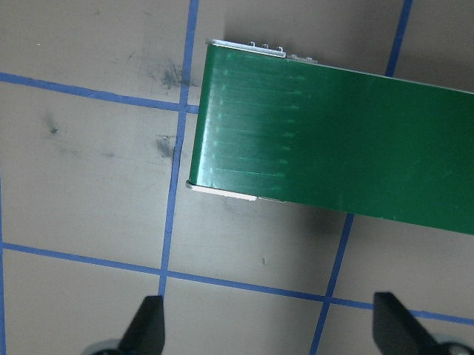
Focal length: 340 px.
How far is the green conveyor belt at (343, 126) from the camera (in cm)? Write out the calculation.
Real span ≈ 15.0 cm
Edges: (328, 208), (353, 72)
Span in the image = √((353 − 328)² + (208 − 72)²) = 138 px
Depth = focal length × real span / span in the image = 340 × 15.0 / 138 = 37.0 cm
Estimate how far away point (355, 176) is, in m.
0.380
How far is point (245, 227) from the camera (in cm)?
47.6
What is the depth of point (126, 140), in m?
0.450
